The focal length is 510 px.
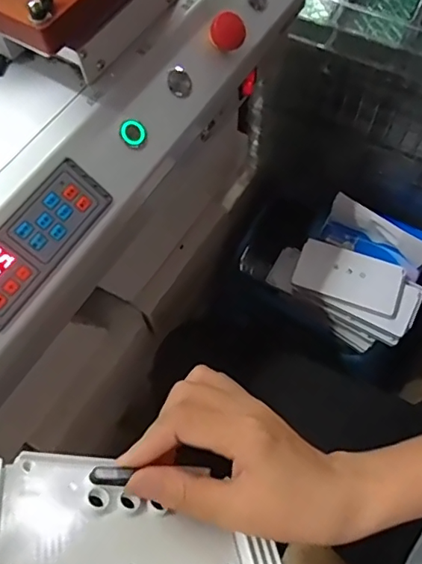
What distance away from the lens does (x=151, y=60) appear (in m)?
0.382

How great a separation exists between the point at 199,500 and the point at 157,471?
0.092 feet

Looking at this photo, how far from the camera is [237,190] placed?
2.770ft

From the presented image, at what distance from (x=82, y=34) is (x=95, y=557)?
313mm

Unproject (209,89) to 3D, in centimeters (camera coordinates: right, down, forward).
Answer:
(-0.1, -15.7, 40.3)

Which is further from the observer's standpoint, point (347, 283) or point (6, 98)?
point (347, 283)

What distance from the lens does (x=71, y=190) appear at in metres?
0.349

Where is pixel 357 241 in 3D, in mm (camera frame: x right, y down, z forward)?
(208, -58, 705)

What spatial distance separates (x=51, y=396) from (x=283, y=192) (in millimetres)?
462

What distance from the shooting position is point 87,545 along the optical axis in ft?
0.888

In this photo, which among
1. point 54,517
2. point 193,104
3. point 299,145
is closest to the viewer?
point 54,517

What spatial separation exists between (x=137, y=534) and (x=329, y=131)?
544 mm

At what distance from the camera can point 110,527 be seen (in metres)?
0.283

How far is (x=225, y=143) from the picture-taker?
0.731m

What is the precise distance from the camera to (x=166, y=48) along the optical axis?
387 millimetres

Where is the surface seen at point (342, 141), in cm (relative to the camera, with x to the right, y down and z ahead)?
(17.9, -19.1, 66.7)

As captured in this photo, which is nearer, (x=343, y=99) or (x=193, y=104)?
(x=193, y=104)

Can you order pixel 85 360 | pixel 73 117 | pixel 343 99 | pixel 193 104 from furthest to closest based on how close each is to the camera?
pixel 85 360
pixel 343 99
pixel 193 104
pixel 73 117

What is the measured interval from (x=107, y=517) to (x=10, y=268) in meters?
0.158

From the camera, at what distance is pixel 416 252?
66.1 cm

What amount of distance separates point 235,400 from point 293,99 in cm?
46.3

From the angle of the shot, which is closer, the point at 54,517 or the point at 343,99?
the point at 54,517

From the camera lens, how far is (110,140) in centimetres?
36.4
